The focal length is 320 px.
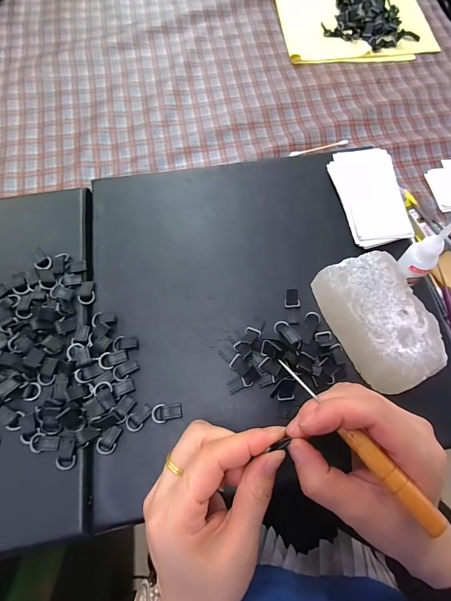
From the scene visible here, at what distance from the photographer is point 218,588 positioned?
0.177m

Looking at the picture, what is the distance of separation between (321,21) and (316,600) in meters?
0.678

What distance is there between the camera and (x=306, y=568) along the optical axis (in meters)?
0.322

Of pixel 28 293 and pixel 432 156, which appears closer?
pixel 28 293

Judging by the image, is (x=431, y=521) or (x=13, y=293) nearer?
(x=431, y=521)

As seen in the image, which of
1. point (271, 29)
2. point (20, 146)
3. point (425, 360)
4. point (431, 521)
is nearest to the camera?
point (431, 521)

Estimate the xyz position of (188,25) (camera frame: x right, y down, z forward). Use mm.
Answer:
(-45, -380, 449)

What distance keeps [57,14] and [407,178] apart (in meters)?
0.522

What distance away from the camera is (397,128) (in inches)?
14.49

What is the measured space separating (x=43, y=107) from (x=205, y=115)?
19.3 centimetres

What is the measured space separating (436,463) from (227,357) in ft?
0.524

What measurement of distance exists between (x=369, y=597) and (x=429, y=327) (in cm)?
25.3

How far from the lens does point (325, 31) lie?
42.7 cm

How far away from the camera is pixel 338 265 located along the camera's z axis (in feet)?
0.829

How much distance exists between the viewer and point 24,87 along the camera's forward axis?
42.3cm

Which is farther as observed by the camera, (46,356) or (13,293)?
(13,293)

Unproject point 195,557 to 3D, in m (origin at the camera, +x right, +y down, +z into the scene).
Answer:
(-0.014, 0.138, 0.176)

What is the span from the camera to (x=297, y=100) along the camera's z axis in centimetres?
39.2

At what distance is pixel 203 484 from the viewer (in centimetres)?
17.6

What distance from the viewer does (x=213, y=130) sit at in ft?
1.261

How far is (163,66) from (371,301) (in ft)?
1.333

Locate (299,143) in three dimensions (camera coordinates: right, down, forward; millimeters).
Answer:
(91, -185, 365)

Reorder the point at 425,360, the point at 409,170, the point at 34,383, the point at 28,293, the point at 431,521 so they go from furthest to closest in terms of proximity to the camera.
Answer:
the point at 409,170
the point at 28,293
the point at 34,383
the point at 425,360
the point at 431,521
